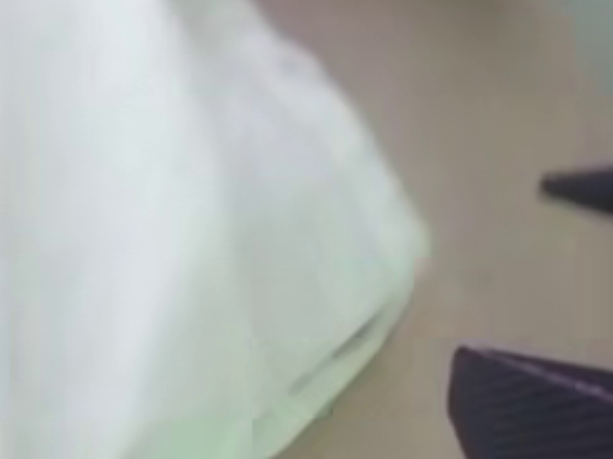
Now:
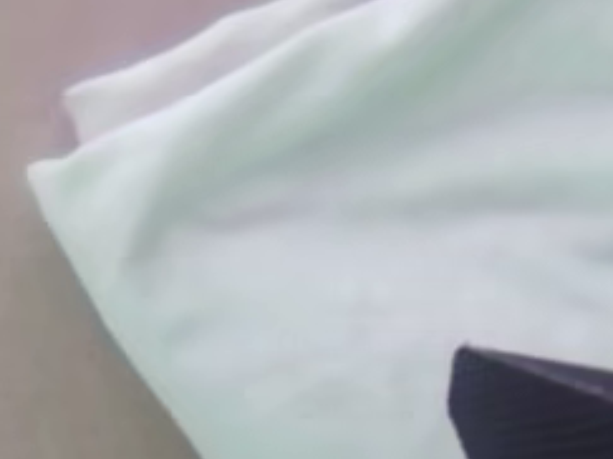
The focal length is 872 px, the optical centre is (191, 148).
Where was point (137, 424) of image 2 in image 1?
out of view
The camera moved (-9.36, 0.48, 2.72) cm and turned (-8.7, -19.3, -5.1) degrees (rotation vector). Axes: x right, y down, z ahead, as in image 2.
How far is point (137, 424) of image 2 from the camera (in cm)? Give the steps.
Same point in image 1: out of view, so can't triangulate
Estimated depth ~ 16.6 cm
